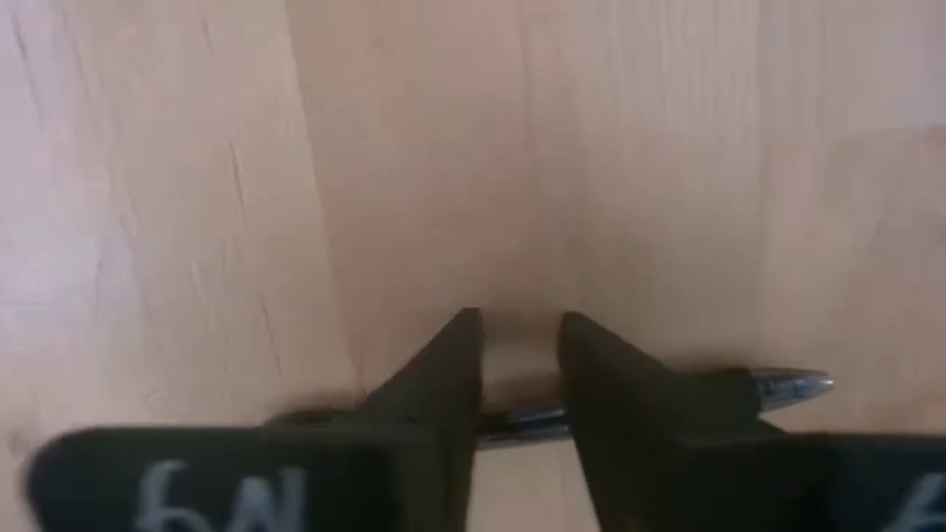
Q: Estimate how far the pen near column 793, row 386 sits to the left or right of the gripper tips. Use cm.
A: Right by 5.5 centimetres.
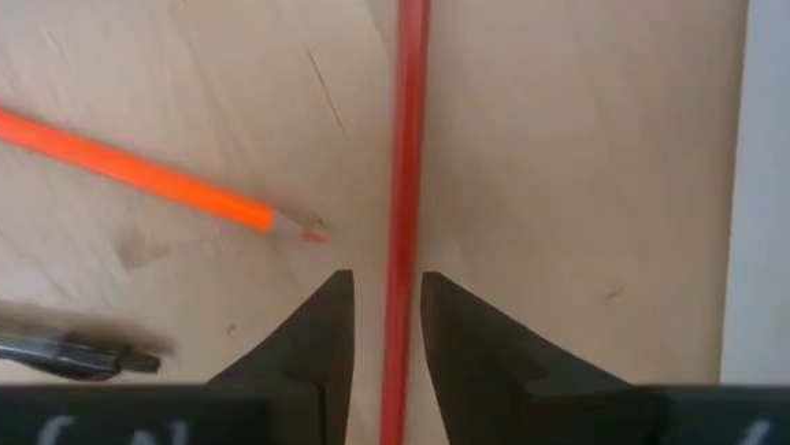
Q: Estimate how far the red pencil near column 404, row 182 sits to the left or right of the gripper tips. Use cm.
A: Right by 0.4 centimetres.
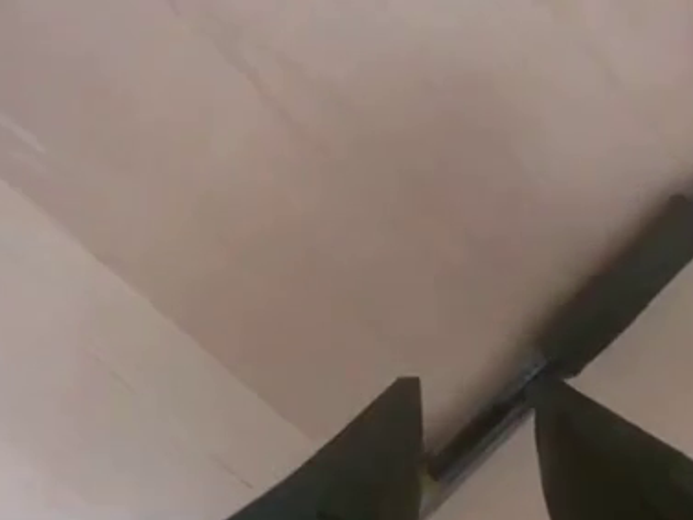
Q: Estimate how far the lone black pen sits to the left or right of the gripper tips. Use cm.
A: Right by 2.4 centimetres.
